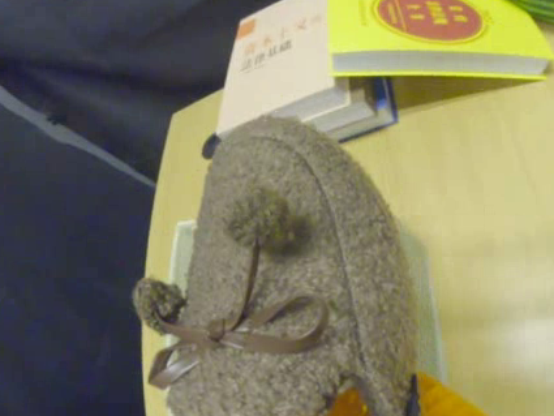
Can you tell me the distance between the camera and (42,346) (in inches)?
31.42

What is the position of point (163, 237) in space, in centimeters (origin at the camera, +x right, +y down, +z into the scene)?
(-19.1, 5.4, 69.4)

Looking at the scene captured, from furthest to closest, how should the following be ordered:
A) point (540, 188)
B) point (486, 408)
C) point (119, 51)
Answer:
point (119, 51) → point (540, 188) → point (486, 408)

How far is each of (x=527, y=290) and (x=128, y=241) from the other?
876mm

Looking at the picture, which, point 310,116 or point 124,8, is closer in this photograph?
point 310,116

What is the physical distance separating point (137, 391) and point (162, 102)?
0.768 meters

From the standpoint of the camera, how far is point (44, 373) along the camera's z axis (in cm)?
78.6

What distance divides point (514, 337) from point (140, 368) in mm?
890

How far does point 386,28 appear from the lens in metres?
0.443

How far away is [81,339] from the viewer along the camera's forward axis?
0.866m

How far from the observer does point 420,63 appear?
43.3cm

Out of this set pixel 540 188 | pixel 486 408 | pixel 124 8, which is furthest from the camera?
pixel 124 8

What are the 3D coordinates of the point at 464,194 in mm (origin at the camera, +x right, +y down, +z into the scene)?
(203, -18, 434)

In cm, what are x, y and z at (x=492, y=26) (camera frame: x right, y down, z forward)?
(25.1, -26.7, 44.0)

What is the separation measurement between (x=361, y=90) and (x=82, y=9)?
0.594 metres

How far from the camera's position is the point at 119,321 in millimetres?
941

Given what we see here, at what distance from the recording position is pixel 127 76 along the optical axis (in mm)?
828

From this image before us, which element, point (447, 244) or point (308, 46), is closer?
point (447, 244)

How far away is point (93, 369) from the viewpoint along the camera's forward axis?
86.7cm

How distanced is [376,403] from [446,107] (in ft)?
1.568

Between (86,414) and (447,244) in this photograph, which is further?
(86,414)

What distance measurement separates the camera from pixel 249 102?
518 mm

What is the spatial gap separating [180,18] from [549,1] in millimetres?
611
